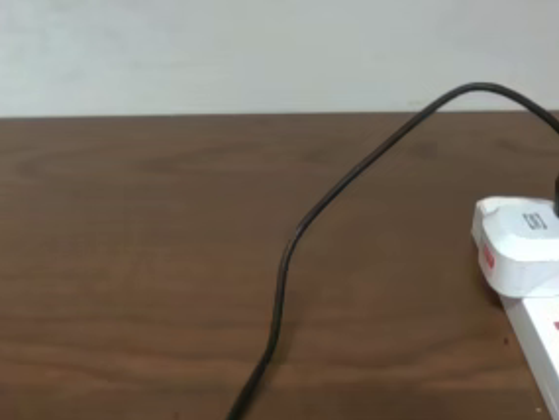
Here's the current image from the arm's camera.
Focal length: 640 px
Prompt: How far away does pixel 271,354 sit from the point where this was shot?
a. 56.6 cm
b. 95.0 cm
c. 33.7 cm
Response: c.

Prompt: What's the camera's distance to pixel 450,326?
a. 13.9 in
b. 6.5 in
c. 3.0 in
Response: a.

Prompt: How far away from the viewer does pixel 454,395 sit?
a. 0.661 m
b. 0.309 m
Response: b.

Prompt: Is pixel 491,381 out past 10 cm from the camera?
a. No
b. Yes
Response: b.

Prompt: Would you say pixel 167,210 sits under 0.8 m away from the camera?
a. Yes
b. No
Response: a.

